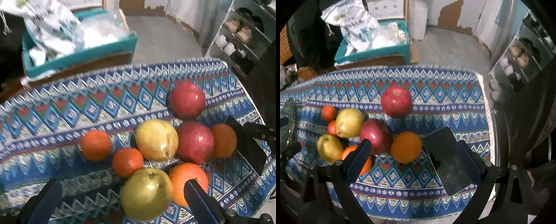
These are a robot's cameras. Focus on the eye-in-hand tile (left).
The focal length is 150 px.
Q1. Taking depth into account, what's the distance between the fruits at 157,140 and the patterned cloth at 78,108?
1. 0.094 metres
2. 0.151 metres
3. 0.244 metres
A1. 2

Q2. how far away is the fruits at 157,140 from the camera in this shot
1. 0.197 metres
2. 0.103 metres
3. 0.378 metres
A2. 1

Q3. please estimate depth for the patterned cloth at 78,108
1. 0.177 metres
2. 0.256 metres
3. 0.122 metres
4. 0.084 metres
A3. 2

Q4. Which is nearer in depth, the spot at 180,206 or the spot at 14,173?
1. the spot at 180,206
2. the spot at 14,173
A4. 2

